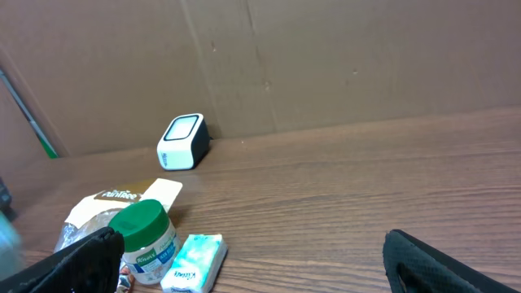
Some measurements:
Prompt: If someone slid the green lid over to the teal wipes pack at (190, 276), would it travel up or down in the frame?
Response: down

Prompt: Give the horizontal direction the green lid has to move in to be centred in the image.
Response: right

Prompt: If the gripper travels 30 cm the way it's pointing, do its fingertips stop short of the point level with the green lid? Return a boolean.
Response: False

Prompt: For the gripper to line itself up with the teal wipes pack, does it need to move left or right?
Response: left

